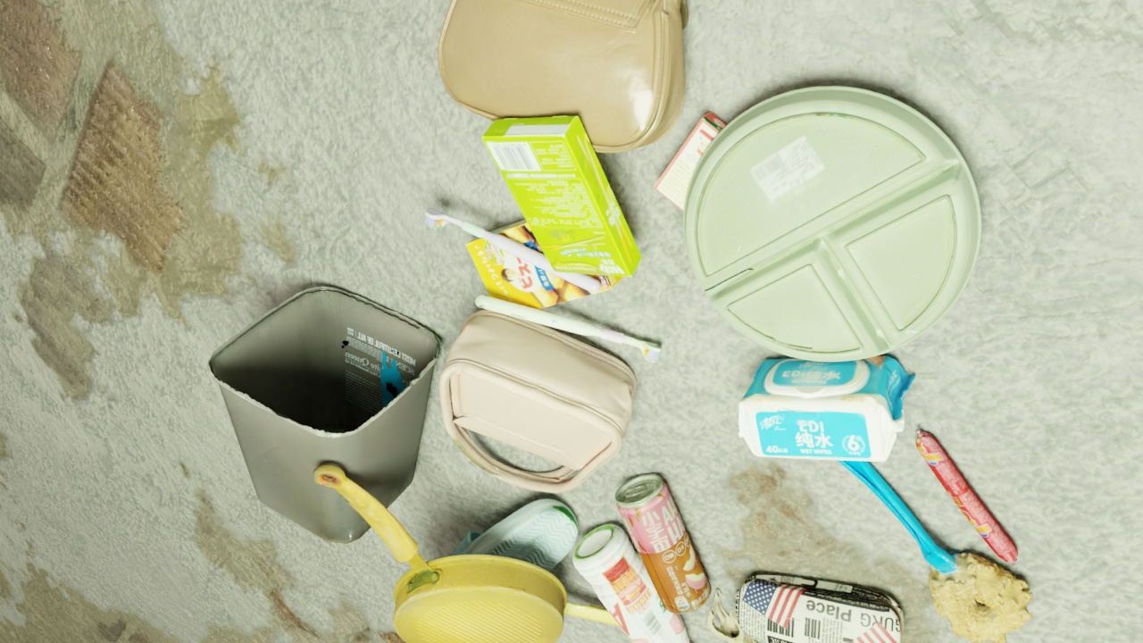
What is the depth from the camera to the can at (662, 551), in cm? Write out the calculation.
Edge pixels: (634, 475), (693, 610)
Real size across the line of sight ≈ 15.8 cm
Size in pixels = √((693 − 634)² + (610 − 475)²) = 147 px
Focal length ≈ 820 px
Depth = focal length × real size / size in pixels = 820 × 15.8 / 147 = 88.1 cm
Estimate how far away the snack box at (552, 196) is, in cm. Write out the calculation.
Edge pixels: (525, 118), (605, 275)
Real size across the line of sight ≈ 14.9 cm
Size in pixels = √((605 − 525)² + (275 − 118)²) = 176 px
Depth = focal length × real size / size in pixels = 820 × 14.9 / 176 = 69.4 cm
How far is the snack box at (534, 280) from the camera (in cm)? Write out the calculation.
Edge pixels: (466, 244), (618, 280)
Real size across the line of sight ≈ 15.4 cm
Size in pixels = √((618 − 466)² + (280 − 244)²) = 156 px
Depth = focal length × real size / size in pixels = 820 × 15.4 / 156 = 80.9 cm
